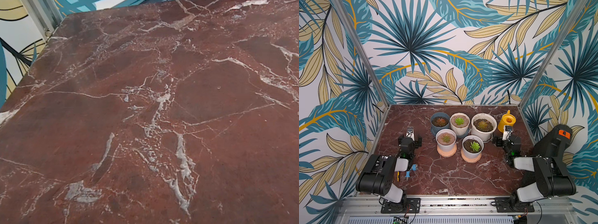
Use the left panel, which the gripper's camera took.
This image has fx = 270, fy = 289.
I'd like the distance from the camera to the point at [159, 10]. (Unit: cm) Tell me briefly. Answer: 39.0 centimetres from the camera.
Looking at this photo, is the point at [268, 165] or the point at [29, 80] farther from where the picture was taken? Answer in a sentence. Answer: The point at [29, 80] is more distant.
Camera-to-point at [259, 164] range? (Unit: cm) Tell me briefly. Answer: 19.8 centimetres.
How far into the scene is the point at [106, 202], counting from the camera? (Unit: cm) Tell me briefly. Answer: Looks like 21.6 centimetres.
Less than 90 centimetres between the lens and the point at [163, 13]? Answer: Yes
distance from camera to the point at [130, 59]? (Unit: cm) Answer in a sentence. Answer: It's 33.1 centimetres away.
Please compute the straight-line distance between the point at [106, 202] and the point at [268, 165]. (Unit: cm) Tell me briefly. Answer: 12.5 centimetres or so.
